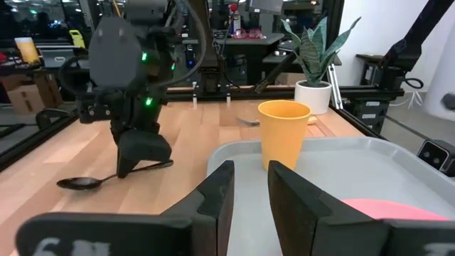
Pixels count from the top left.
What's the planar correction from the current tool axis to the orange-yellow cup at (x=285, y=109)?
Right 84 mm, down 46 mm
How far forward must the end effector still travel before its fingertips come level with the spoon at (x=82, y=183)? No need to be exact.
Roughly 212 mm
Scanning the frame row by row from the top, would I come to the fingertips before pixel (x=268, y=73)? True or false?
False
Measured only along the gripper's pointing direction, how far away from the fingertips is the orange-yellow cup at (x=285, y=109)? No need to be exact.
Roughly 285 mm
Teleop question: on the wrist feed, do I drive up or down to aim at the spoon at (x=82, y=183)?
Down
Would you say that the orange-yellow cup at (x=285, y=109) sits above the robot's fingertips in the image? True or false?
True
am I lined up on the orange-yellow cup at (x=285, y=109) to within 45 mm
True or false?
False
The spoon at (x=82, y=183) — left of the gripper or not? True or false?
True
